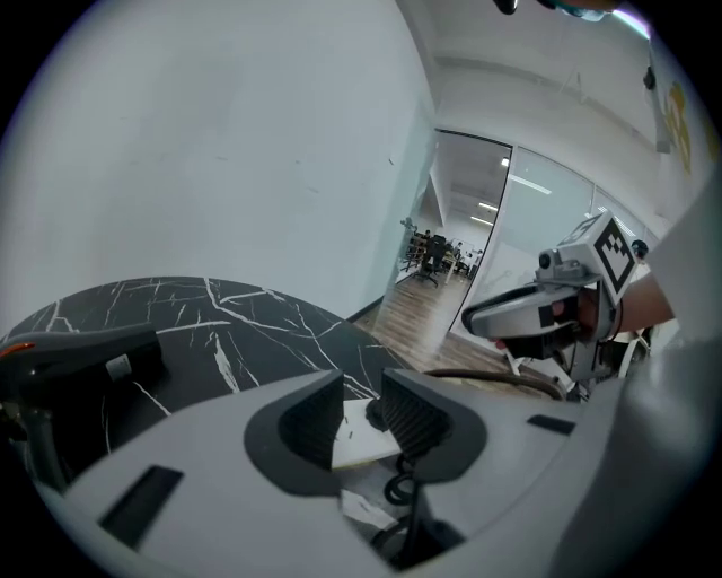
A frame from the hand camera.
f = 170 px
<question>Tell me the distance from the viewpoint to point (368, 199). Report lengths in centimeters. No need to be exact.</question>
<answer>95 cm</answer>
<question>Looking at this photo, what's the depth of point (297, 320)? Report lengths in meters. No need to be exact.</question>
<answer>0.29 m</answer>
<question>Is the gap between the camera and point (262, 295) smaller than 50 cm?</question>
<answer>yes</answer>
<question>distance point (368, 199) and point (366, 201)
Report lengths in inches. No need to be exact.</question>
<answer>1 in</answer>
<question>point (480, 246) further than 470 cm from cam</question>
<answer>no</answer>
